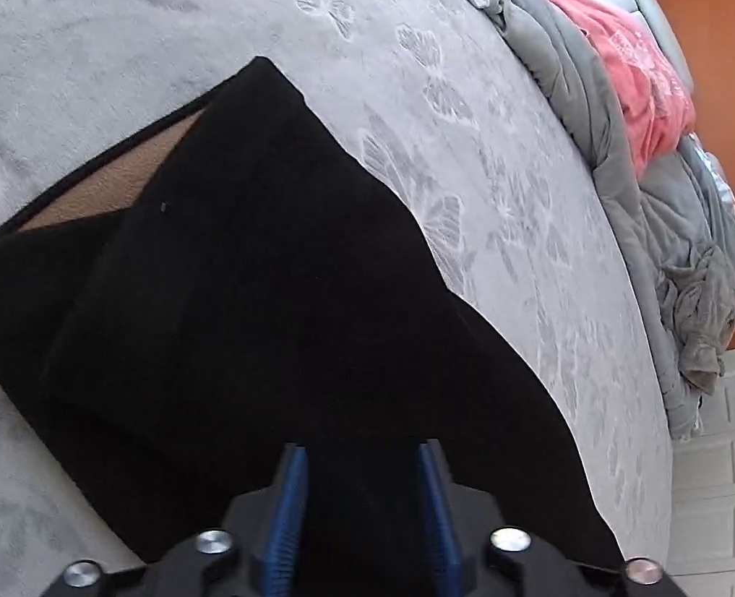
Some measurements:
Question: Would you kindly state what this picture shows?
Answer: The picture shows a gripper positioned above a folded piece of dark fabric on a pale, patterned bedspread.

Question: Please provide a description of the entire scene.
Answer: A black garment or cloth with a tan lining lies folded on a light grey cover patterned with butterflies. The two jaws of a gripper, with blue inner pads, extend over it from the bottom of the view. Rumpled grey fabric and a pink item lie towards the upper right, with an orange surface beyond them.

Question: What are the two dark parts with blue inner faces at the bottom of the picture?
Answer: Gripper jaws

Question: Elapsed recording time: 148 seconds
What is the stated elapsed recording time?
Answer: 148 seconds

Question: Which sits in front relative to the camera, the point at <645, 77> or the point at <579, 77>?
Answer: The point at <579, 77>

